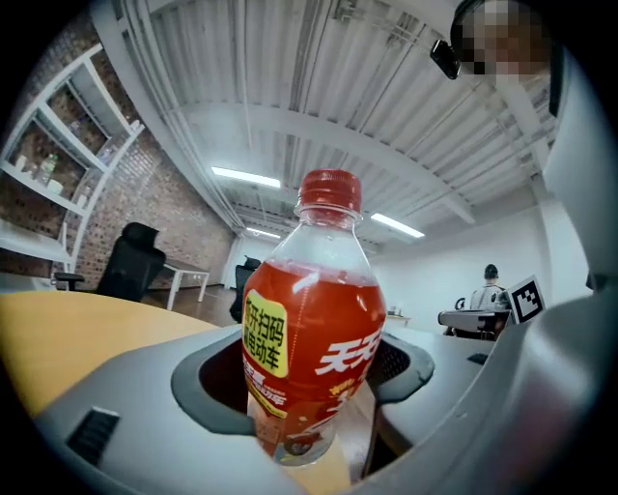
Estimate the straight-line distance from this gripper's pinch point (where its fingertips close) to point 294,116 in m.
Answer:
1.77

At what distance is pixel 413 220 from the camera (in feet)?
8.33

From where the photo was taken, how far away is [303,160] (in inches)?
75.67

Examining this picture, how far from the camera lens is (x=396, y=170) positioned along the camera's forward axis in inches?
53.61

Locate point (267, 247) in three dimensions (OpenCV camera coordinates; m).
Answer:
(-1.214, -0.009, 4.771)

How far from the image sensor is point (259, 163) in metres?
2.13

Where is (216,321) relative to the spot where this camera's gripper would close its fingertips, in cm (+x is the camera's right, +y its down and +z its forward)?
(-132.2, 106.1, 175.4)

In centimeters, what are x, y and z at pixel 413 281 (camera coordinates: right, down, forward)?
(233.0, 73.7, 264.9)

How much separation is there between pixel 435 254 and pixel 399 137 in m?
2.30

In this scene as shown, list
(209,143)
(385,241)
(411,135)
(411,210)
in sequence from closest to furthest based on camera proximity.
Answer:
1. (411,135)
2. (209,143)
3. (411,210)
4. (385,241)

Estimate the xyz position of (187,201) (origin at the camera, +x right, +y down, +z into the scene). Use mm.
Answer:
(-2127, -836, 2188)

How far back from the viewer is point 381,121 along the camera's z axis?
1.09m

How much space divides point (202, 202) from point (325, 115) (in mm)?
2810

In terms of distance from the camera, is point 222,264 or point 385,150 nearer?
point 385,150

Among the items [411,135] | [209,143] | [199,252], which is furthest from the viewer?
[199,252]

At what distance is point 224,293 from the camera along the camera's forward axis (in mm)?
3645

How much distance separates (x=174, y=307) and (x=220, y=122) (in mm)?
2516

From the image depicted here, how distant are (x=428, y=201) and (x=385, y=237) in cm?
172.0

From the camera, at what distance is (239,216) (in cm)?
404.2

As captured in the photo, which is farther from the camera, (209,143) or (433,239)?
(433,239)

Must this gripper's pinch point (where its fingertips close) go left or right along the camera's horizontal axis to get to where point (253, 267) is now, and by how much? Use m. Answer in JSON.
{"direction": "left", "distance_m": 0.602}

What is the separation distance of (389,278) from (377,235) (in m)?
1.17

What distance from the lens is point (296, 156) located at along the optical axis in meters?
1.85

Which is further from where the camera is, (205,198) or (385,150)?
(205,198)

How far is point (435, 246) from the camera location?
2325 millimetres

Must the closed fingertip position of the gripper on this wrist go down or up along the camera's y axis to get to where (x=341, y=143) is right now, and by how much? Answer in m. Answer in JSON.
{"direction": "up", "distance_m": 1.096}

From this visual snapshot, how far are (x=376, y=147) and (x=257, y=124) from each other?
126.2 centimetres
